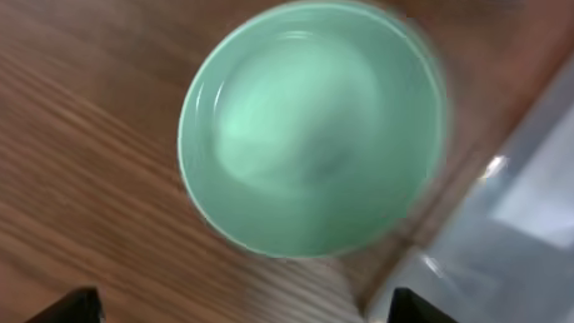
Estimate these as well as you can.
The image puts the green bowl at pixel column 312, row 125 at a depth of 0.223 metres.
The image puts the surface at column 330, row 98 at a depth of 0.218 metres.
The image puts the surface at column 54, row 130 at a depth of 0.204 metres.
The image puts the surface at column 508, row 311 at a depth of 0.301 metres.
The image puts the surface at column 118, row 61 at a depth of 0.197 metres.
